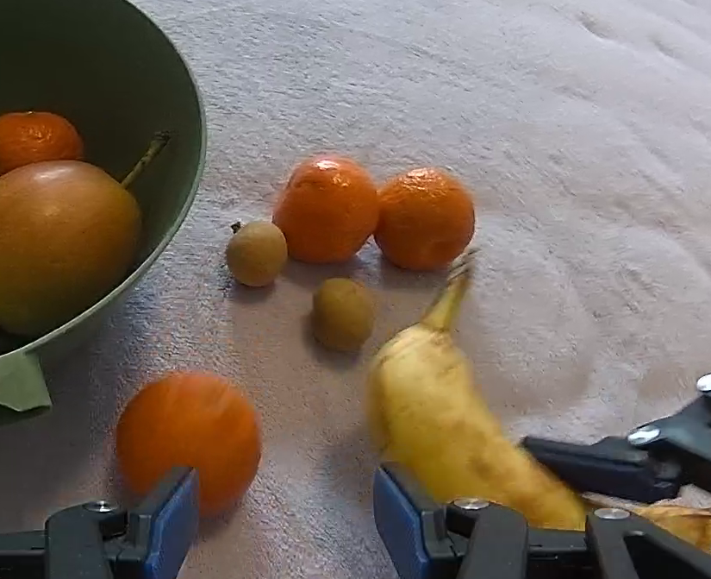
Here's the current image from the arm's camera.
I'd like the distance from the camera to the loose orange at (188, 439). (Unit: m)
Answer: 0.171 metres
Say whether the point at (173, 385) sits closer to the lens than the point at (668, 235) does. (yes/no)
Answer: yes
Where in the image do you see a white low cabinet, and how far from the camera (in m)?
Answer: There isn't a white low cabinet in this view.
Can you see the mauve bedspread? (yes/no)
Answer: yes
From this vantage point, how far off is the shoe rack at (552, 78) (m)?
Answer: I can't answer that: there isn't a shoe rack in the photo.
